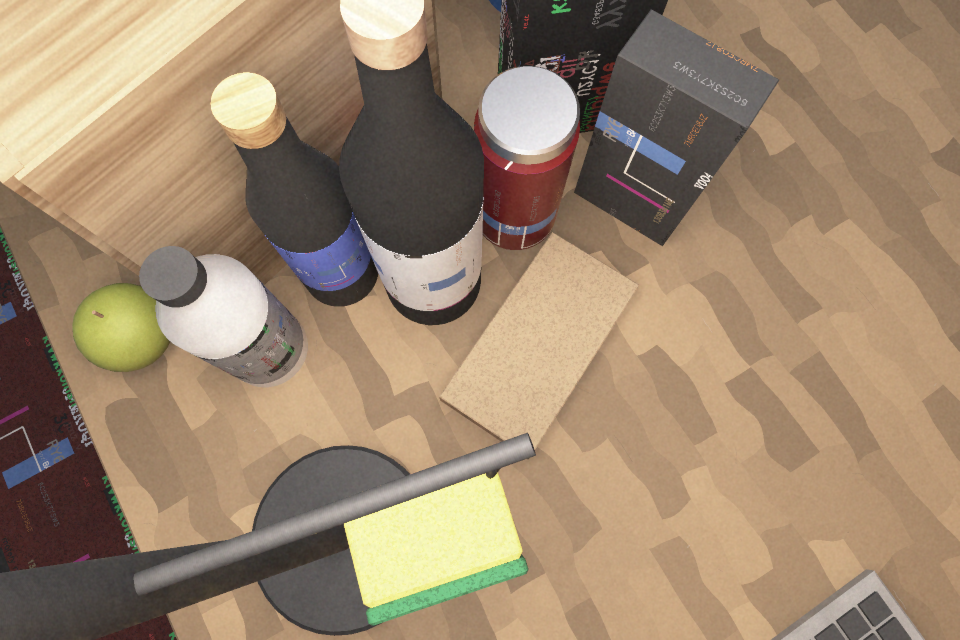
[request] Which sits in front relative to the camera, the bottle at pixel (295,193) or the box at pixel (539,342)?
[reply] the bottle
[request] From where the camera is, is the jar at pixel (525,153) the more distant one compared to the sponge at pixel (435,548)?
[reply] yes
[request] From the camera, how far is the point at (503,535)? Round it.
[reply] 25 centimeters
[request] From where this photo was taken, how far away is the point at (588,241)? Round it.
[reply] 54 centimeters
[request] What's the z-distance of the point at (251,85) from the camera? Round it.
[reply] 31 centimeters
